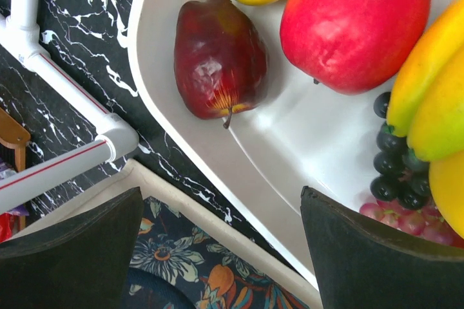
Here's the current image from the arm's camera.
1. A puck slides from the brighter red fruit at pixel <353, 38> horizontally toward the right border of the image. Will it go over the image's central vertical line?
No
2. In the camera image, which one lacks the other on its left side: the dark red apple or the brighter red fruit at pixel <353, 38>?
The dark red apple
